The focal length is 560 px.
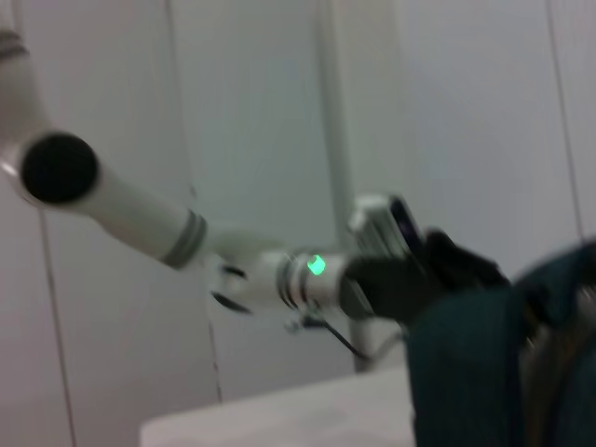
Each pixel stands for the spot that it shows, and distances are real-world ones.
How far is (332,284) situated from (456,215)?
67.3 centimetres

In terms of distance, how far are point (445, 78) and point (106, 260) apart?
0.948 m

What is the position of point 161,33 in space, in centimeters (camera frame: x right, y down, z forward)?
(-37.1, -49.6, 147.6)

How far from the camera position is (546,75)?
2.558 feet

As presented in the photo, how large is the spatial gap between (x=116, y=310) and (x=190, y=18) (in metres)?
0.785

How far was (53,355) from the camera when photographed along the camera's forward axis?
1.427 metres

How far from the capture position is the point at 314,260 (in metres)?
0.417

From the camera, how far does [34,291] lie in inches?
55.87

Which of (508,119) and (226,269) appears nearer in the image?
(226,269)

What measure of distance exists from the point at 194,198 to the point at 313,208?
0.322m

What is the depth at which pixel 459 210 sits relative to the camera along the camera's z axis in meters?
1.005

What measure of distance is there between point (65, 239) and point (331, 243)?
2.263ft

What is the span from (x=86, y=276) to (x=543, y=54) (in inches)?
45.81

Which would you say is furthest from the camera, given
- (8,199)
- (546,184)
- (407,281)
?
(8,199)

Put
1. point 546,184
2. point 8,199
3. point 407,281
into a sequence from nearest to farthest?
1. point 407,281
2. point 546,184
3. point 8,199

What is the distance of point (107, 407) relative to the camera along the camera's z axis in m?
1.462

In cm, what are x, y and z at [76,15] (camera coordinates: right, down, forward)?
(-57.3, -52.8, 143.3)

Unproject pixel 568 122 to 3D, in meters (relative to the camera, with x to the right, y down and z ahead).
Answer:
(0.347, -0.135, 0.748)

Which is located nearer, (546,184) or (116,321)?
(546,184)

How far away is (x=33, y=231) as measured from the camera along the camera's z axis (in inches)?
55.89

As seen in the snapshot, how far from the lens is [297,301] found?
1.385 ft

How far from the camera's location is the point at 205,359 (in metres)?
1.516

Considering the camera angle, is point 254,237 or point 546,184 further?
point 546,184
